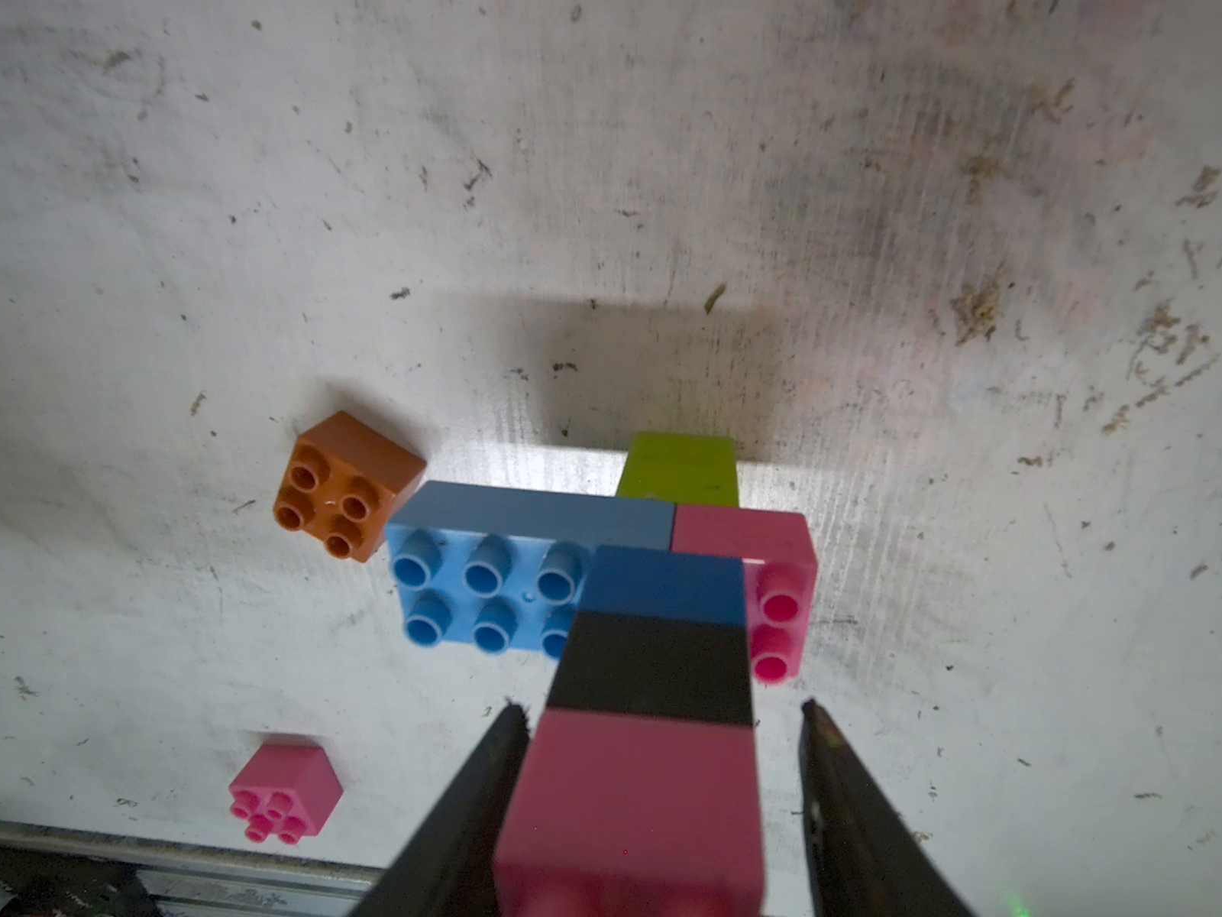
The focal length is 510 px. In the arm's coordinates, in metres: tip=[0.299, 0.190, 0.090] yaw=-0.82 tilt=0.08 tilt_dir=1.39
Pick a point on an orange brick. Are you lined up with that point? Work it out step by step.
Orange brick: at (350, 482)
Going straight down, the gripper lands at: (681, 506)
Gap right in the picture: about -0.100 m
Gap up in the picture: about 0.014 m
Picture right, in the arm's axes = (cos(yaw), sin(yaw)) = (cos(-0.82), sin(-0.82)) = (0.682, -0.731)
Picture up, in the arm's axes = (-sin(yaw), cos(yaw)) = (0.731, 0.682)
Move = gap right * picture right + gap up * picture up = -0.100 * (0.682, -0.731) + 0.014 * (0.731, 0.682) = (-0.058, 0.083) m
Goal = tip + move = (0.299, 0.190) + (-0.058, 0.083) = (0.241, 0.273) m
Distance to move = sqrt((-0.058)^2 + 0.083^2) = 0.101 m
Lined up (within 0.02 m)? 0.101 >= 0.02, so no
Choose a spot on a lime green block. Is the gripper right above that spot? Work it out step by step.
Lime green block: at (680, 469)
Going straight down, the gripper lands at: (681, 506)
Gap right in the picture: about 0.000 m
Gap up in the picture: about 0.022 m
Picture right, in the arm's axes = (cos(yaw), sin(yaw)) = (cos(-0.82), sin(-0.82)) = (0.682, -0.731)
Picture up, in the arm's axes = (-sin(yaw), cos(yaw)) = (0.731, 0.682)
Move = gap right * picture right + gap up * picture up = 0.000 * (0.682, -0.731) + 0.022 * (0.731, 0.682) = (0.016, 0.015) m
Goal = tip + move = (0.299, 0.190) + (0.016, 0.015) = (0.315, 0.205) m
Distance to move = sqrt(0.016^2 + 0.015^2) = 0.022 m
Lined up (within 0.02 m)? 0.022 >= 0.02, so no
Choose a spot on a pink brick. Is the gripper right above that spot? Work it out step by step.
Pink brick: at (283, 788)
Going straight down, the gripper lands at: (681, 506)
Gap right in the picture: about -0.167 m
Gap up in the picture: about -0.125 m
Picture right, in the arm's axes = (cos(yaw), sin(yaw)) = (cos(-0.82), sin(-0.82)) = (0.682, -0.731)
Picture up, in the arm's axes = (-sin(yaw), cos(yaw)) = (0.731, 0.682)
Move = gap right * picture right + gap up * picture up = -0.167 * (0.682, -0.731) + (-0.125) * (0.731, 0.682) = (-0.205, 0.037) m
Goal = tip + move = (0.299, 0.190) + (-0.205, 0.037) = (0.094, 0.227) m
Distance to move = sqrt((-0.205)^2 + 0.037^2) = 0.208 m
Lined up (within 0.02 m)? 0.208 >= 0.02, so no
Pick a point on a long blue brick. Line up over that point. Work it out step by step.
Long blue brick: at (487, 549)
Going straight down, the gripper lands at: (681, 506)
Gap right in the picture: about -0.042 m
Gap up in the picture: about 0.020 m, after correcting for the viewing angle (in raw pixels, the point is below the landing spot)
Picture right, in the arm's axes = (cos(yaw), sin(yaw)) = (cos(-0.82), sin(-0.82)) = (0.682, -0.731)
Picture up, in the arm's axes = (-sin(yaw), cos(yaw)) = (0.731, 0.682)
Move = gap right * picture right + gap up * picture up = -0.042 * (0.682, -0.731) + 0.020 * (0.731, 0.682) = (-0.014, 0.044) m
Goal = tip + move = (0.299, 0.190) + (-0.014, 0.044) = (0.285, 0.234) m
Distance to move = sqrt((-0.014)^2 + 0.044^2) = 0.046 m
Already lined up (within 0.02 m)? 0.046 >= 0.02, so no
